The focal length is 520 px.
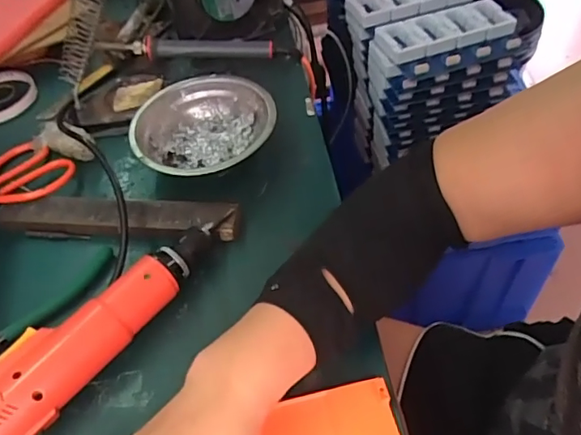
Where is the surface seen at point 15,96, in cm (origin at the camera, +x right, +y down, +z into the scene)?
(-31.4, -13.8, 59.8)

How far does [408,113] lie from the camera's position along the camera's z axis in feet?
2.22

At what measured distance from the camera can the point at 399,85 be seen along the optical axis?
64.8 centimetres

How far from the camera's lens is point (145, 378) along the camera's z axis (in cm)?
35.8

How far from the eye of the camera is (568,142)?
0.925 feet

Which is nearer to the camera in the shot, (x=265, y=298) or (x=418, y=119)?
(x=265, y=298)

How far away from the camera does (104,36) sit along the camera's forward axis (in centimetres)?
61.4

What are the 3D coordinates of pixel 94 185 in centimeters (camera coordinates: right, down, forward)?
(-18.9, -3.1, 50.4)

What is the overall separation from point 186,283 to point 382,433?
17.8 cm

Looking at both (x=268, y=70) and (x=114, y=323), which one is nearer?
(x=114, y=323)

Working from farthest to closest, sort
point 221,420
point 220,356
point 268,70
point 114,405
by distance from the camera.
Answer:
point 268,70 > point 114,405 > point 220,356 > point 221,420

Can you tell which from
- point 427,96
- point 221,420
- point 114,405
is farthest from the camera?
point 427,96

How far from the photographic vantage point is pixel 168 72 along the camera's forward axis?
602mm

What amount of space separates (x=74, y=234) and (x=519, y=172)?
1.138ft

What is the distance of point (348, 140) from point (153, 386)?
66.1 cm

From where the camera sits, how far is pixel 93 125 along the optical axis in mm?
522

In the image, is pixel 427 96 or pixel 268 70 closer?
pixel 268 70

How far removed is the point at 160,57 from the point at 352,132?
0.44 metres

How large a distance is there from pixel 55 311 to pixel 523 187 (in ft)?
1.11

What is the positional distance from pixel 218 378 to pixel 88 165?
0.30 m

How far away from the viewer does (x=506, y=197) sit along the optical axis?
324 millimetres

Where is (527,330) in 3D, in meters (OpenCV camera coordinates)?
(0.227, 0.109, 0.500)

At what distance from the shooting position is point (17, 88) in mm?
599
